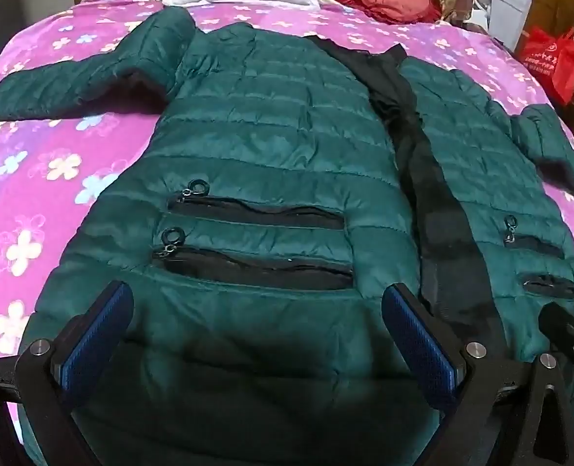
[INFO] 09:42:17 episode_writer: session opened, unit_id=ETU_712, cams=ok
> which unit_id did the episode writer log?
ETU_712
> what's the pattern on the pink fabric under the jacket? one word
Floral
> Between the dark green puffer jacket at pixel [261, 139] and the pink floral bedspread at pixel [31, 139], how far is it? Tell me briefly.
Approximately 27.0 centimeters.
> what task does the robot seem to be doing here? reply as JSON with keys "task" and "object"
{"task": "folding", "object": "jacket"}
> The pink floral bedspread at pixel [31, 139] is how far from the camera? Tell me briefly.
Roughly 23.8 centimeters.
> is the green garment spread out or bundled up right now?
Spread out flat
